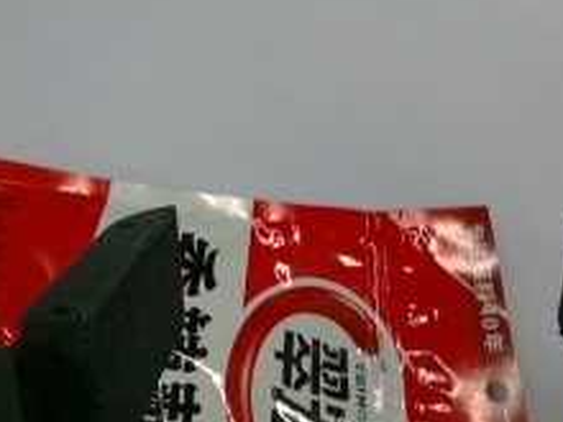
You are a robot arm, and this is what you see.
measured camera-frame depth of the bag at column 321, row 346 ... 20.5 cm
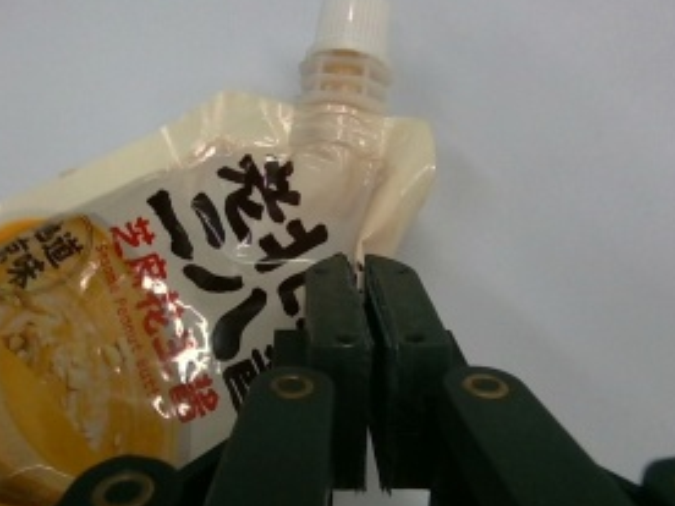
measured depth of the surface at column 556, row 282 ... 13.1 cm
